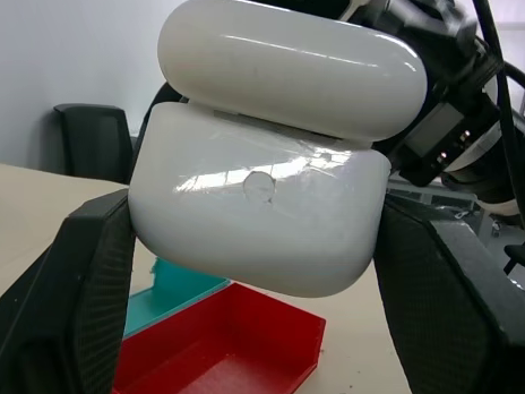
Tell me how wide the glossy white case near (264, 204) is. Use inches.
Maybe 1.2 in.
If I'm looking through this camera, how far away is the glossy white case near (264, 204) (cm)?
Around 8.7 cm.
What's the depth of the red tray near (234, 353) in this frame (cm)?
The depth is 33.4 cm.
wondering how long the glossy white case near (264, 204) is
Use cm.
close to 4.9 cm
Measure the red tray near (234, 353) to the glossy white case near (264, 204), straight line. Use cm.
Roughly 27.8 cm in a straight line.
